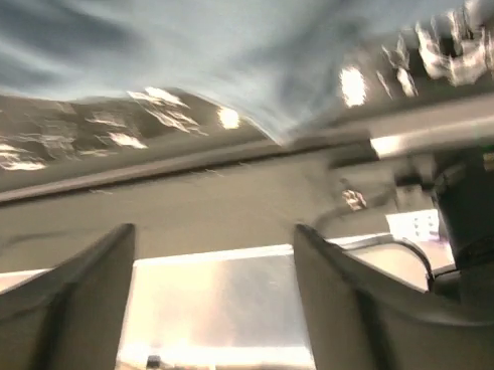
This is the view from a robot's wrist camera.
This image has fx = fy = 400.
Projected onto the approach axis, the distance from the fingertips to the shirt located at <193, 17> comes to 11.4 centimeters.
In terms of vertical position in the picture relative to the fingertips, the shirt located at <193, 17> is further up.
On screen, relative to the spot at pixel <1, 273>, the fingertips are higher.
